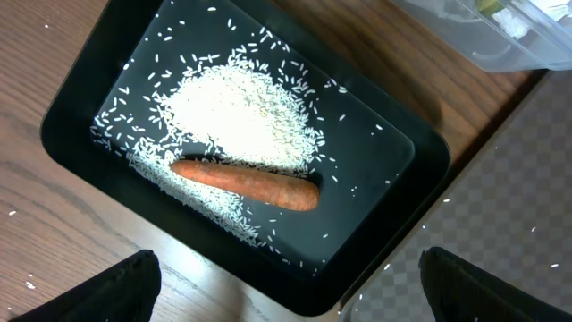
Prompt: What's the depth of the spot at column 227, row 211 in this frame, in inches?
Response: approximately 10.5 in

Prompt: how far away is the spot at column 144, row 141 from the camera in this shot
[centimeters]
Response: approximately 25.3 cm

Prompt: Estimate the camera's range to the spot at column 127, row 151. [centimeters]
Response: approximately 25.5 cm

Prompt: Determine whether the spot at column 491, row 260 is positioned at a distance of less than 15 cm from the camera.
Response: no

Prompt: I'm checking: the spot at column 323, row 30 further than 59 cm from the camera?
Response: no

